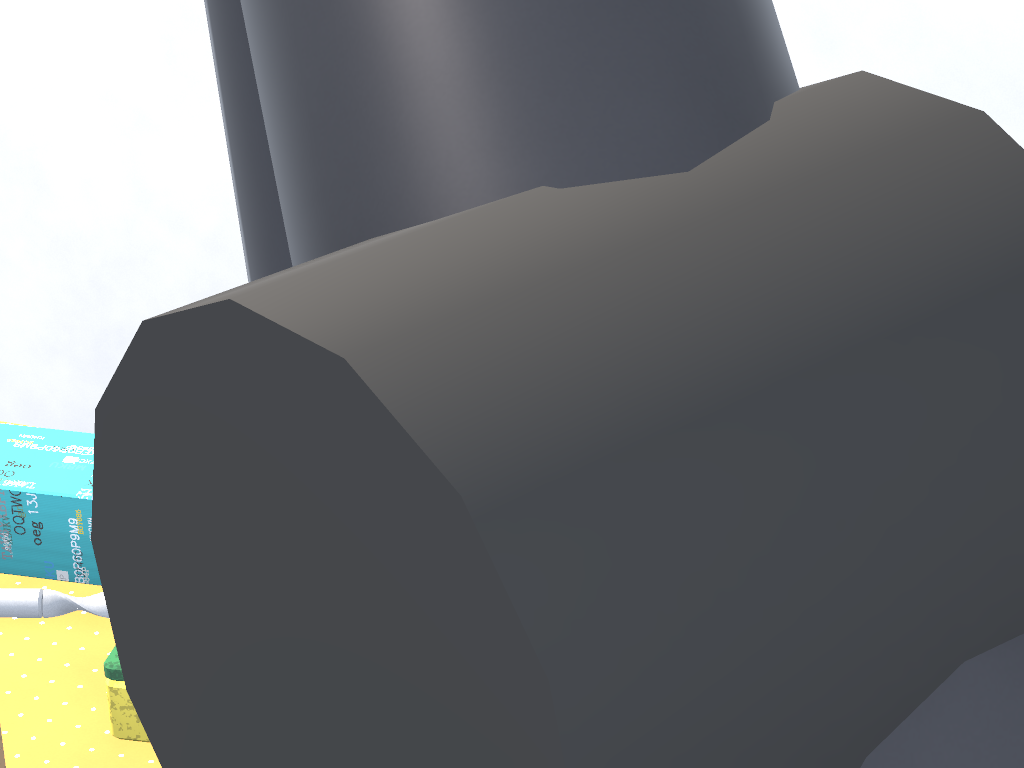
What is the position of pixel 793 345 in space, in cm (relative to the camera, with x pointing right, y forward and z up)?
(3.5, 35.6, 0.5)

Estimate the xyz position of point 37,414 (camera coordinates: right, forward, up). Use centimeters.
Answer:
(-26.5, 159.1, -1.7)

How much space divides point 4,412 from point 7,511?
57.8cm

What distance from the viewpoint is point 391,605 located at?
0.34 metres

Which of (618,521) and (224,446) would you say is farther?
(224,446)

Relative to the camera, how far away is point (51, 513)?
3.366ft

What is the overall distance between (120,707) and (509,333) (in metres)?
0.62

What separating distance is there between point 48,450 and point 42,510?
1.27 inches

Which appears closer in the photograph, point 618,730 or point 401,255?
point 618,730

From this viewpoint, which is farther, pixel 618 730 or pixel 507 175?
pixel 507 175

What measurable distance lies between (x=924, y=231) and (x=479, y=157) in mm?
60

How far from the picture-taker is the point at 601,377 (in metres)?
0.34

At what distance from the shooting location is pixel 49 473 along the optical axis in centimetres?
103.5

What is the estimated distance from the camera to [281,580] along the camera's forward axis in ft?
1.19

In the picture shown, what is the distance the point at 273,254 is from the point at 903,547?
11.83 inches

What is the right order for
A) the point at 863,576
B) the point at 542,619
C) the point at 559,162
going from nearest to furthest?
the point at 542,619, the point at 863,576, the point at 559,162

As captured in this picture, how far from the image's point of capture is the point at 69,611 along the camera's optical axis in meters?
1.01

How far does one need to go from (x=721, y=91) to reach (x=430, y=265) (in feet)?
0.20

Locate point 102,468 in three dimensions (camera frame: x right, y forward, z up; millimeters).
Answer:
(-56, 392, -12)

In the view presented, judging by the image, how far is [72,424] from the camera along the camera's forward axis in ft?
5.20

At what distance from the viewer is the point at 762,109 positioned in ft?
1.31

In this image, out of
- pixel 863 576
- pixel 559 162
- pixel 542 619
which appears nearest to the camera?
pixel 542 619

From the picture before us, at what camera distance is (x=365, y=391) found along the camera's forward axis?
33.4cm
